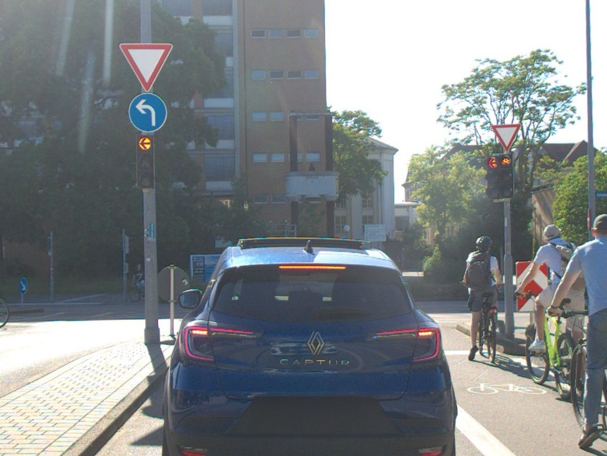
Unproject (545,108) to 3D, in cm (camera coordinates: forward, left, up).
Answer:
(6475, -1800, 844)

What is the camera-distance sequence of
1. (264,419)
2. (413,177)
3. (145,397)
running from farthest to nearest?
(413,177)
(145,397)
(264,419)

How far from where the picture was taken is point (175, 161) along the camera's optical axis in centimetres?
5470

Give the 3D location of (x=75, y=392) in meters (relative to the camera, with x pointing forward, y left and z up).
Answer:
(8.74, 2.30, -1.58)

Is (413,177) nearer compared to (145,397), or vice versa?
(145,397)

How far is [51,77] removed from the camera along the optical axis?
50109mm

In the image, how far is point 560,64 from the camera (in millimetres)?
69738

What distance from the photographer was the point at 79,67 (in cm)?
5572

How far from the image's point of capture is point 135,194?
172ft

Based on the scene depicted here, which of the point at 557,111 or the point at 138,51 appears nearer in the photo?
the point at 138,51

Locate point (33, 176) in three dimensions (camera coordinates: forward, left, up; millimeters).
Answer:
(49091, 15268, 2751)

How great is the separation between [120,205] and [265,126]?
3048 cm

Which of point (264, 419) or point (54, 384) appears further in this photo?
point (54, 384)

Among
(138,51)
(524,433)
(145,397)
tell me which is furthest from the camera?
(138,51)

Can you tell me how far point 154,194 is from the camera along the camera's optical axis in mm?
52445

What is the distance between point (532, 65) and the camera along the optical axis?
65867 mm

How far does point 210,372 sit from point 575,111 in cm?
7377

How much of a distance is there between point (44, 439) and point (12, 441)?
0.26m

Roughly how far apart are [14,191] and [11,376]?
130 ft

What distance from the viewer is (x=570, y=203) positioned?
46.8 metres

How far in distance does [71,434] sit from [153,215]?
159ft

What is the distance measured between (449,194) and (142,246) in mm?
32685

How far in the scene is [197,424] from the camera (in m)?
4.81
